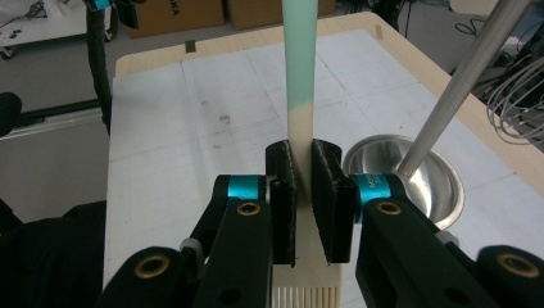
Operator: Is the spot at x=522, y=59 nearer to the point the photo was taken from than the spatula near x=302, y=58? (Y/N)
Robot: N
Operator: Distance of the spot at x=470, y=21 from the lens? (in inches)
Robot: ~73.6 in
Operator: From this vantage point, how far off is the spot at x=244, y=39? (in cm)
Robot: ~58.9 cm
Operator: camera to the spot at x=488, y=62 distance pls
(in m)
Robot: ~0.209 m
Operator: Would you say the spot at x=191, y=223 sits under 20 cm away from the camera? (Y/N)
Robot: N
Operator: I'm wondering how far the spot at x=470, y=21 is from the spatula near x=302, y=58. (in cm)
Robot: ~238.7 cm
